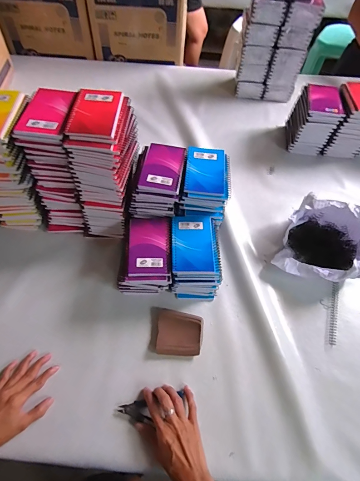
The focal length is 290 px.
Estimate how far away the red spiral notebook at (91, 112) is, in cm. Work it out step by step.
Endpoints: (100, 89), (88, 141)
Real size ≈ 9.4 cm
Size in pixels = √((100 - 88)² + (141 - 89)²) = 53 px
Distance from the camera = focal length × real size / size in pixels = 290 × 9.4 / 53 = 51.4 cm
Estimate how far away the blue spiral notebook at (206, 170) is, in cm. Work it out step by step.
Endpoints: (206, 148), (206, 198)
Real size ≈ 10.8 cm
Size in pixels = 198 - 148 = 50 px
Distance from the camera = focal length × real size / size in pixels = 290 × 10.8 / 50 = 62.6 cm
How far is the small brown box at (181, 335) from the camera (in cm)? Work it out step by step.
Endpoints: (156, 332), (202, 332)
Real size ≈ 9.3 cm
Size in pixels = 202 - 156 = 46 px
Distance from the camera = focal length × real size / size in pixels = 290 × 9.3 / 46 = 58.6 cm
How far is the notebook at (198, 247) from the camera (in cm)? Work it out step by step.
Endpoints: (194, 216), (194, 276)
Real size ≈ 12.1 cm
Size in pixels = 276 - 216 = 60 px
Distance from the camera = focal length × real size / size in pixels = 290 × 12.1 / 60 = 58.5 cm
